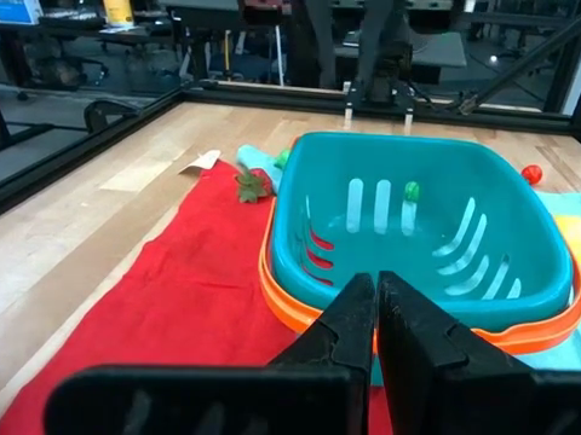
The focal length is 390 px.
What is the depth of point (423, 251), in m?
0.353
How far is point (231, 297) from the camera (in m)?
0.288
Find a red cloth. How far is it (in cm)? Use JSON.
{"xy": [183, 314], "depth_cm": 27.0}
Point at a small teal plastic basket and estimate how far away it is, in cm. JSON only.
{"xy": [412, 206], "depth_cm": 37.8}
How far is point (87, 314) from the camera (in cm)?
26.0
